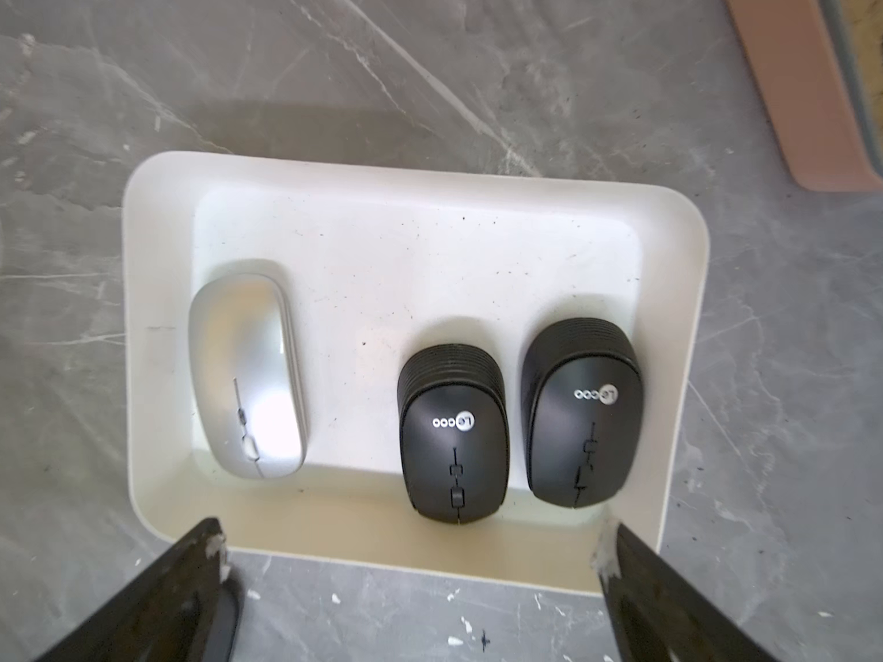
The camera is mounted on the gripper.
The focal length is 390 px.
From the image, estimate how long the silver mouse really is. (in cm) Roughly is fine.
Probably 11cm.
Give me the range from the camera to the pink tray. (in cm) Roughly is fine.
I'd say 19cm.
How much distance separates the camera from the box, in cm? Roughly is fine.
22cm.
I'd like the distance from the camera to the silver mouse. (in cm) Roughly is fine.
Maybe 22cm.
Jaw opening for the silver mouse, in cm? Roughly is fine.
About 6cm.
